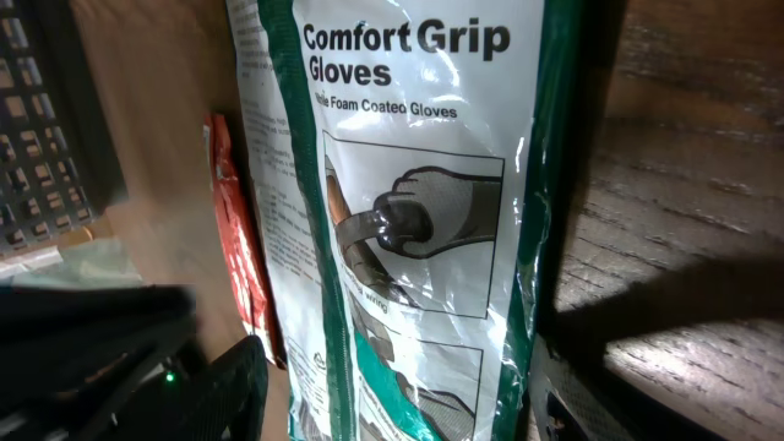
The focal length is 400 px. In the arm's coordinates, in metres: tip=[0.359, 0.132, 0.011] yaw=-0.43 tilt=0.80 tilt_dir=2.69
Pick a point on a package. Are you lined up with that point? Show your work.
Package: pixel (398, 375)
Going straight down, the gripper lands at: (414, 345)
Offset right in the image ≈ -0.005 m
Offset up in the image ≈ -0.014 m
Image right, in the arm's axes = (cos(yaw), sin(yaw)) = (cos(-0.43), sin(-0.43)) = (0.909, -0.417)
Image up, in the arm's axes = (-sin(yaw), cos(yaw)) = (0.417, 0.909)
Move = offset right × image right + offset up × image up = -0.005 × (0.909, -0.417) + (-0.014) × (0.417, 0.909) = (-0.010, -0.011) m
New position = tip + move = (0.359, 0.132) + (-0.010, -0.011) = (0.349, 0.121) m
Distance to move = √((-0.010)² + (-0.011)²) = 0.015 m
Lined up (within 0.02 m)? 0.015 < 0.02, so yes
